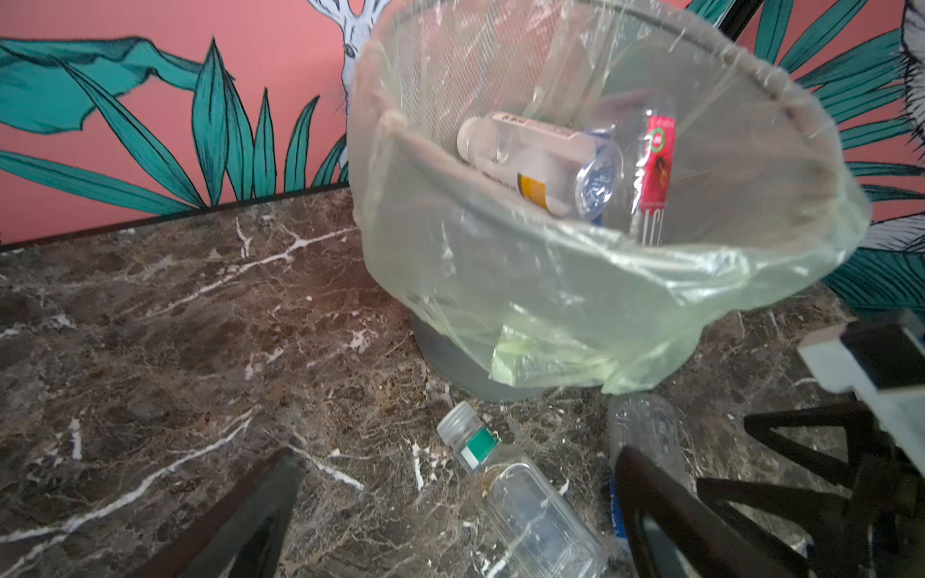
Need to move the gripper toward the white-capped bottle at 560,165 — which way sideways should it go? Right
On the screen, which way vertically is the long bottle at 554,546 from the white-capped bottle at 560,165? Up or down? Down
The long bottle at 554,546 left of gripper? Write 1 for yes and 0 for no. 0
